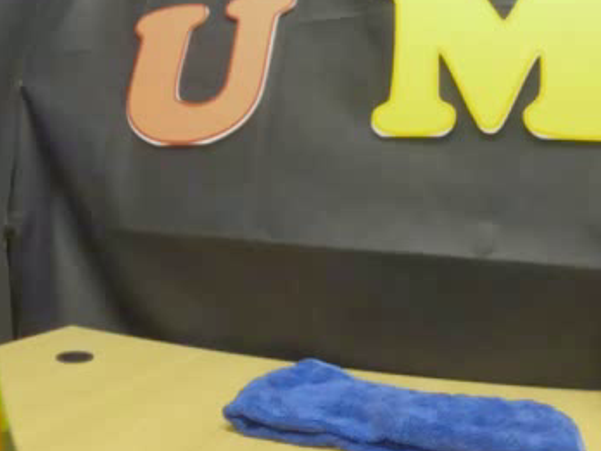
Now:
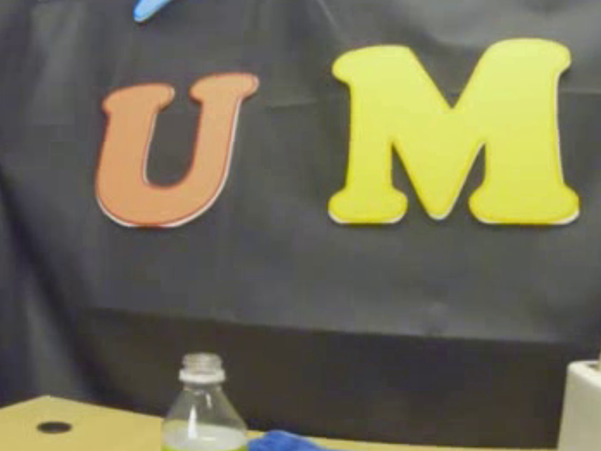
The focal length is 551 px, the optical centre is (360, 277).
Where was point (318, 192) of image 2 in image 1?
[360, 105]
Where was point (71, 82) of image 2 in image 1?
[102, 8]
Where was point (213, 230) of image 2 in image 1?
[247, 146]
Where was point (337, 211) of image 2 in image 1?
[380, 124]
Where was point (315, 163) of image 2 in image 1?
[356, 76]
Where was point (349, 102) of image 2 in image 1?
[394, 14]
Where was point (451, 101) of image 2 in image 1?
[503, 12]
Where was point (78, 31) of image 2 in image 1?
out of view
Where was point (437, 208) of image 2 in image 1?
[489, 121]
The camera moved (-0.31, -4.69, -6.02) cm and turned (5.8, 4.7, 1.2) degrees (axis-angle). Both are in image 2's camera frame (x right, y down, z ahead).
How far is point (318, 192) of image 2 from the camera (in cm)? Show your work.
Match in image 1: (360, 105)
Lens distortion: too large to triangulate
Depth ≈ 81.2 cm
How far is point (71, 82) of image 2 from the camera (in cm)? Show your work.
Match in image 1: (102, 8)
Lens distortion: too large to triangulate
Depth ≈ 98.1 cm
